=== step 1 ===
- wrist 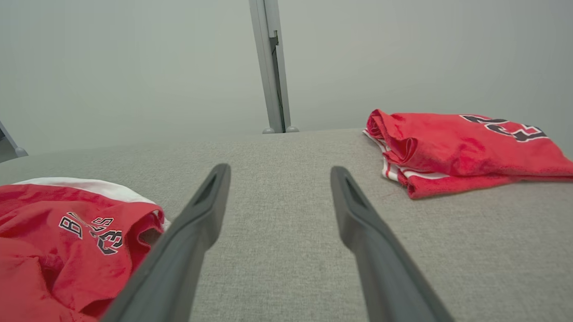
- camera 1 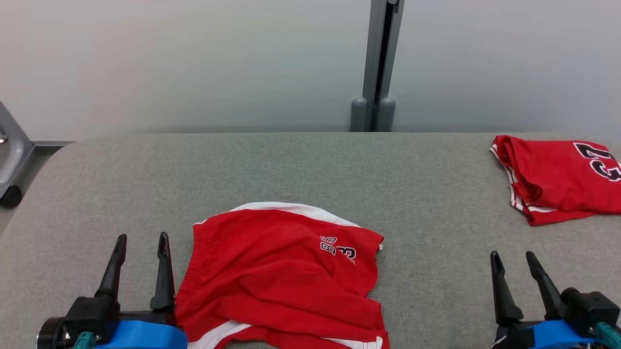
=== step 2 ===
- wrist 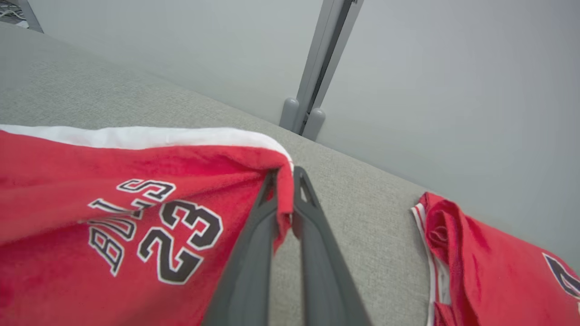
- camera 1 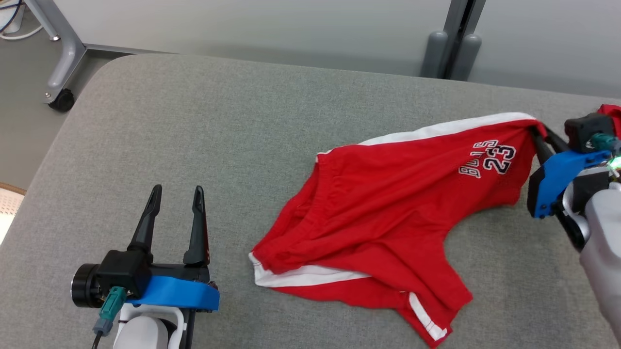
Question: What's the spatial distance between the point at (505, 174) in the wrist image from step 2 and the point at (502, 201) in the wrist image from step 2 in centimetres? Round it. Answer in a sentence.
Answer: They're about 9 cm apart.

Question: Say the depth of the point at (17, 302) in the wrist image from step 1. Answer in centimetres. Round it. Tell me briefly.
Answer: 17 cm.

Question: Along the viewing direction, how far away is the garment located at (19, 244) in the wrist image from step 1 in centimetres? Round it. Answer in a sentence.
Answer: Its depth is about 20 cm.

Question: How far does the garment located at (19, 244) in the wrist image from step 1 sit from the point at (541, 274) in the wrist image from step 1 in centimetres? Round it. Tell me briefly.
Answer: 41 cm or so.

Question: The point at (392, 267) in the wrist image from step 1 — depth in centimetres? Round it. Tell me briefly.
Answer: About 7 cm.

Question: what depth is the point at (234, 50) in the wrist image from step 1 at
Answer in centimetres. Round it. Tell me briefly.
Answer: Maybe 65 cm.

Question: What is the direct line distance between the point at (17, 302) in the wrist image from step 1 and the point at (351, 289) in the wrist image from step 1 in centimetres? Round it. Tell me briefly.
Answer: ~24 cm

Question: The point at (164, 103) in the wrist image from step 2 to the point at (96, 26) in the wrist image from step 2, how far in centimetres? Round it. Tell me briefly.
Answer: Roughly 64 cm.

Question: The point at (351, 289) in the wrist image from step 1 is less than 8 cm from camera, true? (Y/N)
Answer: N

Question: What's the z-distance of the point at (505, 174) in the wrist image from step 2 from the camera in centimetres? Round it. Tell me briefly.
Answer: About 48 cm.

